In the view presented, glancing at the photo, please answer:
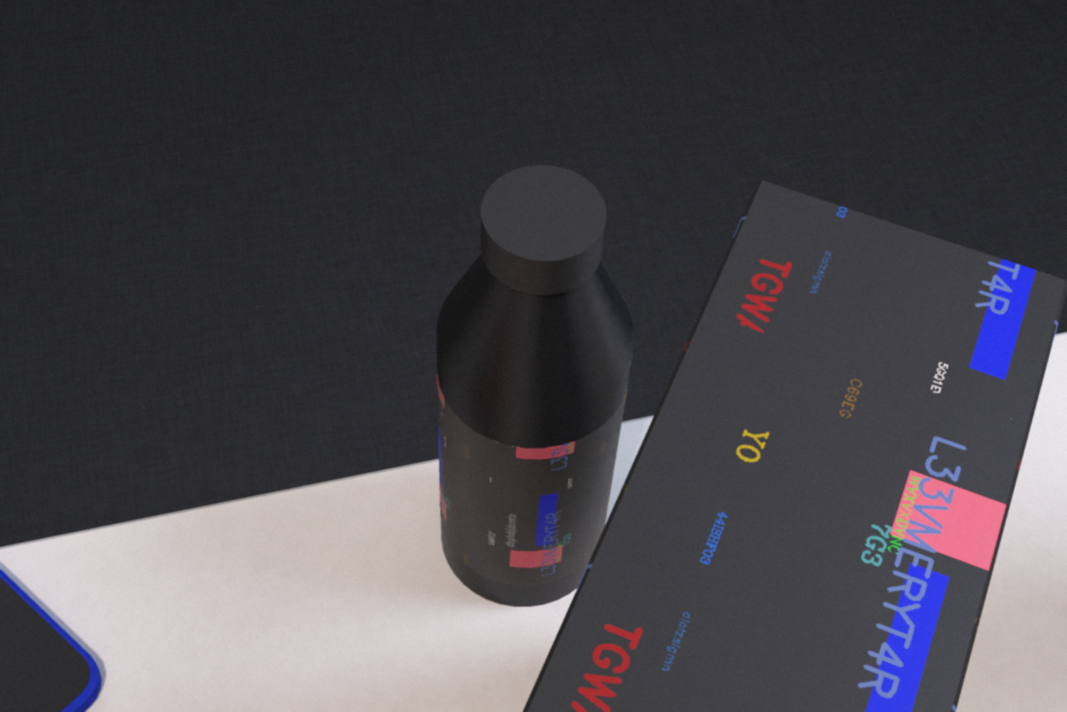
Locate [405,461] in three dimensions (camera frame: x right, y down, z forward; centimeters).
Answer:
(-10.7, 8.9, 125.5)

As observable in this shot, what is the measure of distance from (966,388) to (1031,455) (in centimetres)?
26.5

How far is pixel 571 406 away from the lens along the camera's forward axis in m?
0.38

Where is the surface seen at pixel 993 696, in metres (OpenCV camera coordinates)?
(0.142, 0.105, 0.460)

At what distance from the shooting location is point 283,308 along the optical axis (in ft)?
4.40

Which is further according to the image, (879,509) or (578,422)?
(578,422)

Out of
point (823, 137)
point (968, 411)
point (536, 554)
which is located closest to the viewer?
point (968, 411)

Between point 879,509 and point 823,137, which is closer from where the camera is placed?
point 879,509

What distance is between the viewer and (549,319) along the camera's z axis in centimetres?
36.6

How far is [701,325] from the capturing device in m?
0.27

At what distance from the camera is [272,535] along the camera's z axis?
48.2 cm

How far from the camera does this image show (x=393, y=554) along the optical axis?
48.0cm

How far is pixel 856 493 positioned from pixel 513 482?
0.551 ft

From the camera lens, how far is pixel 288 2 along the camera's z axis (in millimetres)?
1572

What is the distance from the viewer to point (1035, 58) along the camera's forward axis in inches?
61.72

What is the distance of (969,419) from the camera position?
0.26 meters

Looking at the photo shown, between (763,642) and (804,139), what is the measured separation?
1.30 meters

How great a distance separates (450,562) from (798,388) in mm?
231

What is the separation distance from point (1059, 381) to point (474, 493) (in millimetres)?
232

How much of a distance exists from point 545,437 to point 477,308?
0.04 meters

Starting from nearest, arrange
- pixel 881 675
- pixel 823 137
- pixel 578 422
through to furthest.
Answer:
1. pixel 881 675
2. pixel 578 422
3. pixel 823 137

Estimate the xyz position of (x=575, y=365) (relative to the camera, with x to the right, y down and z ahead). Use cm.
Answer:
(1.1, 0.2, 37.5)
